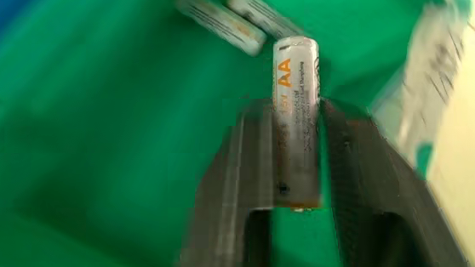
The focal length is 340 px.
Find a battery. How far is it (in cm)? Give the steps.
Position in the image: (295, 89)
Opposite edges: (295, 36), (298, 207)
Apparent size = √((298 - 295)² + (207 - 36)²) = 171 px
Real size ≈ 4.9 cm
Distance from the camera = focal length · real size / apparent size = 340 · 4.9 / 171 = 9.7 cm
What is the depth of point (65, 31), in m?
0.096
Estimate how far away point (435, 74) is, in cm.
12.0
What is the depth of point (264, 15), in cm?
19.9
